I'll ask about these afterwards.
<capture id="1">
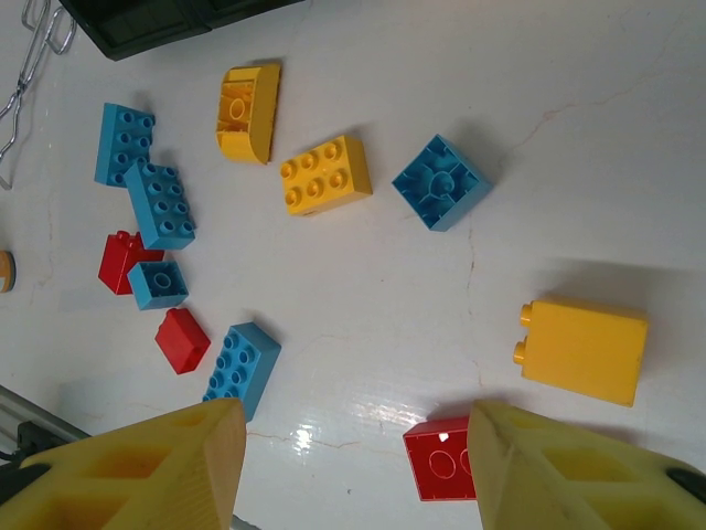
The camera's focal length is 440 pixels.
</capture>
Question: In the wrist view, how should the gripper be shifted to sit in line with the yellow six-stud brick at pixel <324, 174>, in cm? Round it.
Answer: left by 2, up by 1

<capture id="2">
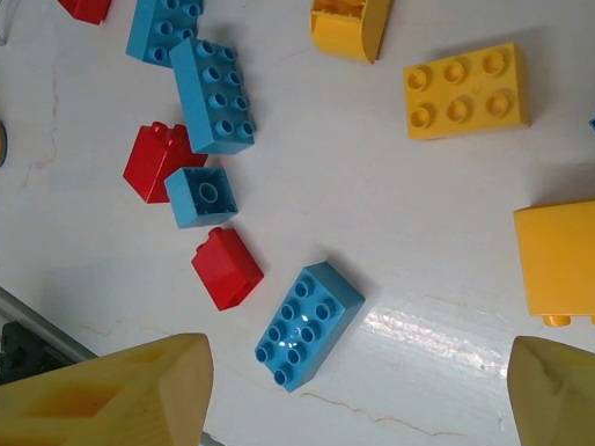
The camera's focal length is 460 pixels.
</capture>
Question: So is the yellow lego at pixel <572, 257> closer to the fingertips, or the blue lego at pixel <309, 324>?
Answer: yellow lego

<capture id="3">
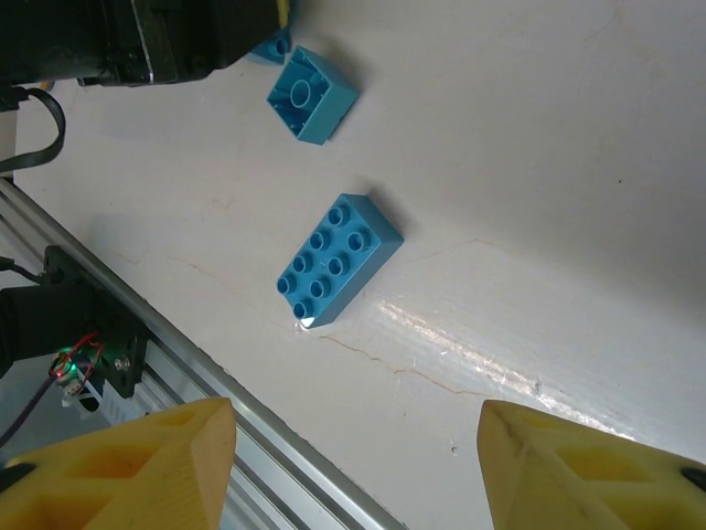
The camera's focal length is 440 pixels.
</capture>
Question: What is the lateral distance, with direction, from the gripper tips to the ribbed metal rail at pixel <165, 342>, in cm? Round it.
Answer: left by 15

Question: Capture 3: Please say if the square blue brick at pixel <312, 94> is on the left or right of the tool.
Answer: left

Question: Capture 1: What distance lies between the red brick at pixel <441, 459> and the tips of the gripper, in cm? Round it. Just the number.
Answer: 13

